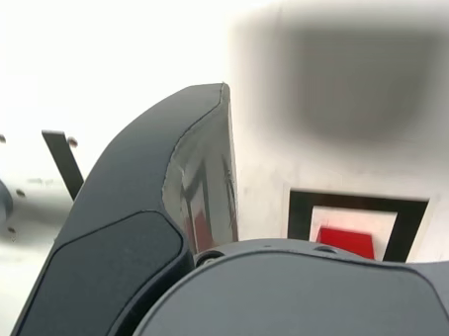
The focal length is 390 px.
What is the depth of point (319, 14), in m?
0.205
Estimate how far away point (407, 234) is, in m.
0.296
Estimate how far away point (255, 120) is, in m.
0.255
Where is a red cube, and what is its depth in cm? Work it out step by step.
Position in the image: (346, 239)
Endpoints: (320, 230), (373, 247)
Apparent size = sqrt((373 - 320)**2 + (247 - 230)**2) = 56 px
True size ~ 4.4 cm
Distance = focal length * true size / apparent size = 390 * 4.4 / 56 = 30.6 cm
